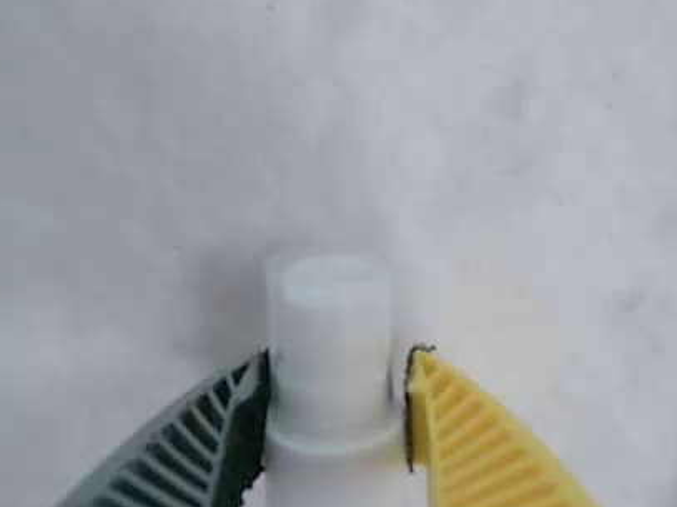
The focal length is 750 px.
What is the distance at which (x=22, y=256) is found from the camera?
5.80 inches

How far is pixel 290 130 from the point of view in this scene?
142 mm

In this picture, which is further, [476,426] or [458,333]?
[458,333]

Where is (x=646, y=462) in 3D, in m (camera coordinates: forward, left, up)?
(0.161, -0.066, -0.045)

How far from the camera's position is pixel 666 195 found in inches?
5.72

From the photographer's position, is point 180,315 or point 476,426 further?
point 180,315

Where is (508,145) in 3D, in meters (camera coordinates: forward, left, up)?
(0.143, -0.032, 0.021)

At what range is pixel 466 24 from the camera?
0.449 ft

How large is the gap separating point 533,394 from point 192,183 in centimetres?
8.2

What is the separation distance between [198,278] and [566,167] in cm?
7.5

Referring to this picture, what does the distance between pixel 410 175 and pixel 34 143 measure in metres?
0.07

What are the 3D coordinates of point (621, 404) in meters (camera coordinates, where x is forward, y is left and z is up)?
(0.158, -0.060, -0.032)

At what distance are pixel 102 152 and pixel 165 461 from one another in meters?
0.06

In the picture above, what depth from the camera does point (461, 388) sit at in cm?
12.3

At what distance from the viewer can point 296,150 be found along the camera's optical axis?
143 mm

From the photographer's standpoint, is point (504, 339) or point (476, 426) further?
point (504, 339)

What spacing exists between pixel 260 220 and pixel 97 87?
3.9 cm

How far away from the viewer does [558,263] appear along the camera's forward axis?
0.490ft

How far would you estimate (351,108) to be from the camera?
5.54 inches

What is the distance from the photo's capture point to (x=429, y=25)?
0.14 meters

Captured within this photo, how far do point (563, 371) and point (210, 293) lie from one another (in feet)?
0.24
